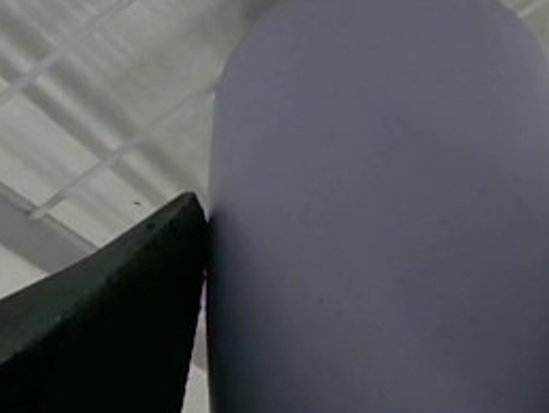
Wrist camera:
### Distance of the spot at (526, 143) from the lens?
A: 13.3 cm B: 7.2 cm
A

### How far is the lavender cup at (403, 356) from where the picture was taken?
A: 5.9 cm B: 11.1 cm
B

### What distance separates the spot at (301, 358) from the camera?
A: 3.0 cm B: 7.4 cm C: 4.7 cm D: 11.7 cm
D

### Please tell me the depth of the spot at (28, 192) as seen from the camera.
A: 49.1 cm B: 24.4 cm C: 34.6 cm
B

